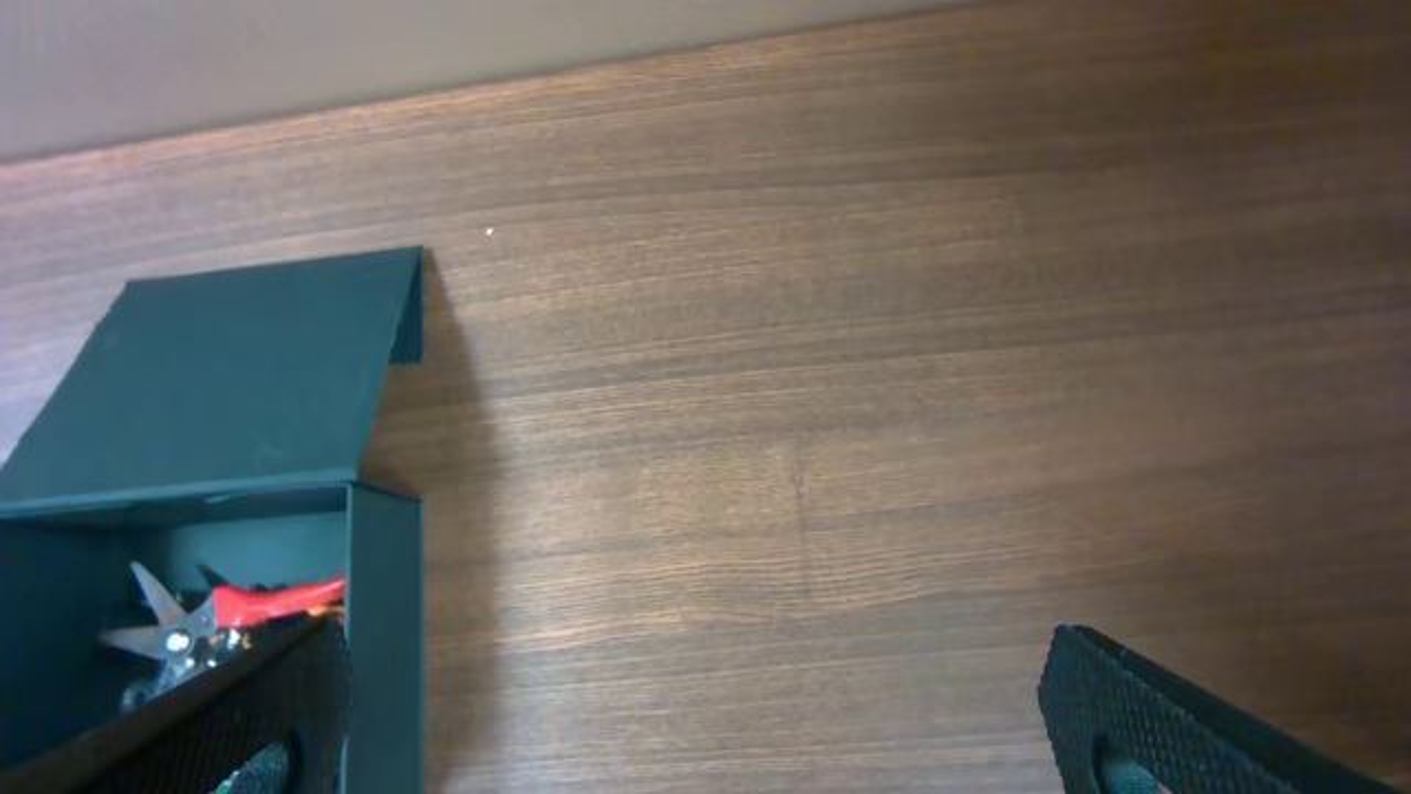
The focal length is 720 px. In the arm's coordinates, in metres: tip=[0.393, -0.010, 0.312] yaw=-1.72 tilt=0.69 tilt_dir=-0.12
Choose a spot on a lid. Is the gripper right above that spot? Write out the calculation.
Lid: pixel (217, 393)
Going straight down, the gripper lands at: (713, 605)
Offset right in the picture ≈ -0.278 m
Offset up in the picture ≈ 0.112 m
Picture right, in the arm's axes = (cos(yaw), sin(yaw)) = (cos(-1.72), sin(-1.72)) = (-0.149, -0.989)
Picture up, in the arm's axes = (-sin(yaw), cos(yaw)) = (0.989, -0.149)
Move = offset right × picture right + offset up × picture up = -0.278 × (-0.149, -0.989) + 0.112 × (0.989, -0.149) = (0.152, 0.258) m
New position = tip + move = (0.393, -0.010) + (0.152, 0.258) = (0.545, 0.248) m
Length of the move = √(0.152² + 0.258²) = 0.299 m
Lined up (within 0.02 m)? 0.299 ≥ 0.02, so no
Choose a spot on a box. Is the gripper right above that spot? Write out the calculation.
Box: pixel (184, 464)
Going straight down, the gripper lands at: (713, 605)
Offset right in the picture ≈ -0.273 m
Offset up in the picture ≈ 0.069 m
Picture right, in the arm's axes = (cos(yaw), sin(yaw)) = (cos(-1.72), sin(-1.72)) = (-0.149, -0.989)
Picture up, in the arm's axes = (-sin(yaw), cos(yaw)) = (0.989, -0.149)
Move = offset right × picture right + offset up × picture up = -0.273 × (-0.149, -0.989) + 0.069 × (0.989, -0.149) = (0.109, 0.260) m
New position = tip + move = (0.393, -0.010) + (0.109, 0.260) = (0.502, 0.250) m
Length of the move = √(0.109² + 0.260²) = 0.282 m
Lined up (within 0.02 m)? 0.282 ≥ 0.02, so no
